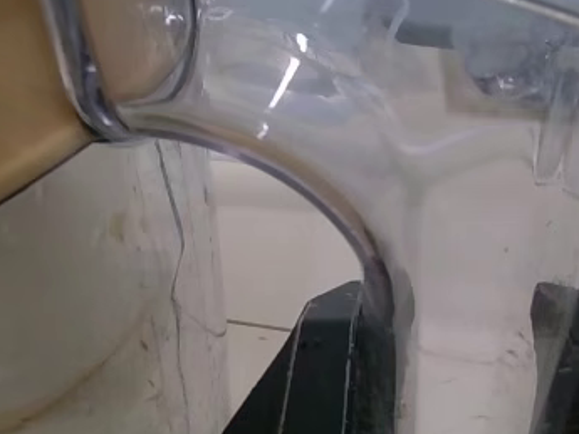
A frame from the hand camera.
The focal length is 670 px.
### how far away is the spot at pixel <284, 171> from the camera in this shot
3.2 in.

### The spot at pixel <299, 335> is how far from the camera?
2.9 in.

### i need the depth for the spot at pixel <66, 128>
2.9 in.

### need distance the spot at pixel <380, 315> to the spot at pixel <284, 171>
0.8 in.

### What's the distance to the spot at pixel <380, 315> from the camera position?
3.0 in.

